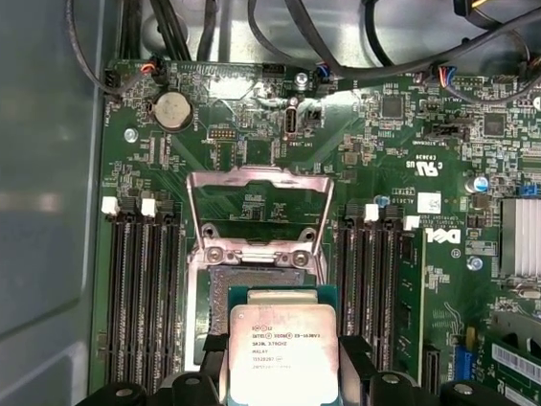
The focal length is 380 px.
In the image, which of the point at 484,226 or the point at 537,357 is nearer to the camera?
the point at 537,357

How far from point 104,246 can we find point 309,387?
5.17 inches

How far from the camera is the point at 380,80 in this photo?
21.5cm

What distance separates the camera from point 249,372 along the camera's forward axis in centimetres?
14.4

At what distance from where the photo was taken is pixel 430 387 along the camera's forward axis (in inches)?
7.85

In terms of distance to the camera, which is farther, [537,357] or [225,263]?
[225,263]

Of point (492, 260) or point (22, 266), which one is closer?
point (22, 266)

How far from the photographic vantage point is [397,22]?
0.751ft

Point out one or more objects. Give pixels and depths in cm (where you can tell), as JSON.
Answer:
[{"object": "green board", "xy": [242, 111], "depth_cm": 21.2}, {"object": "cpu cover", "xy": [259, 174]}]

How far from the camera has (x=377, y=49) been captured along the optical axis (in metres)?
0.22

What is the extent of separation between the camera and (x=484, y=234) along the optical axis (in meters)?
0.21

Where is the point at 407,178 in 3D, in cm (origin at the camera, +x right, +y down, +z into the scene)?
(7.7, -1.4, 21.3)

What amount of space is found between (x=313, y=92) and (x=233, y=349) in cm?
14.3

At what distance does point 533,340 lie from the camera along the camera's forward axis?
0.532ft

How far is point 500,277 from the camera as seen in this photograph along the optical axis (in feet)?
0.70

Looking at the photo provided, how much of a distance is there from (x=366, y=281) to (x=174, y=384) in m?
0.13

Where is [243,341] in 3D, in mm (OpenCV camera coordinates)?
(-10, 53, 145)
